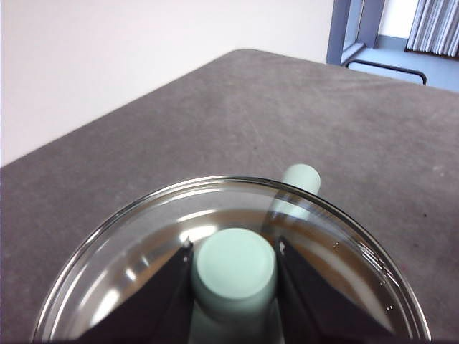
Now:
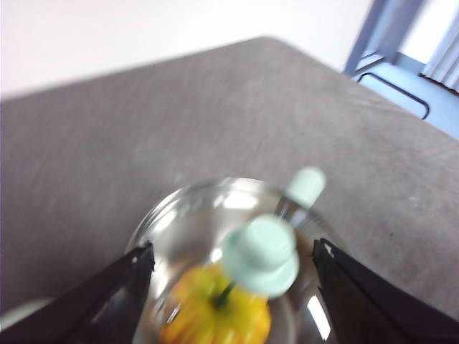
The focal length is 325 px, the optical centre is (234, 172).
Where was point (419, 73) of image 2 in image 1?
[404, 49]
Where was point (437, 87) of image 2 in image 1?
[427, 57]
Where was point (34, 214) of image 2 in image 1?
[11, 299]
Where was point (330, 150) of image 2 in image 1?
[329, 142]
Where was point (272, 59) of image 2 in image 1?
[245, 69]
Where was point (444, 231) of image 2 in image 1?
out of view
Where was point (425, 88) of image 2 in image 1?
[415, 60]
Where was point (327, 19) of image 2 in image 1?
[293, 18]
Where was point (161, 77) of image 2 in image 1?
[133, 117]
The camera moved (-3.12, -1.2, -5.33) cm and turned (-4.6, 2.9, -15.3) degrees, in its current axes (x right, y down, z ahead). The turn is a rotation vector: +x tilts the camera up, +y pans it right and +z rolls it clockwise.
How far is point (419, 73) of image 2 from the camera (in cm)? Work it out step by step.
Same point in image 1: (404, 49)
Lens distortion: small
With the camera's turn undone = (404, 49) rotated by (4.6, -2.9, 15.3) degrees = (418, 70)
Parallax in y = 70 − 73 = -3 px, too small to triangulate
Estimated depth ≈ 287.7 cm
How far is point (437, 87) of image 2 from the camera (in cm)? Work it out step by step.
Same point in image 1: (427, 57)
Lens distortion: small
With the camera's turn undone = (427, 57) rotated by (4.6, -2.9, 15.3) degrees = (436, 84)
Parallax in y = 84 − 87 = -3 px, too small to triangulate
Estimated depth ≈ 281.1 cm
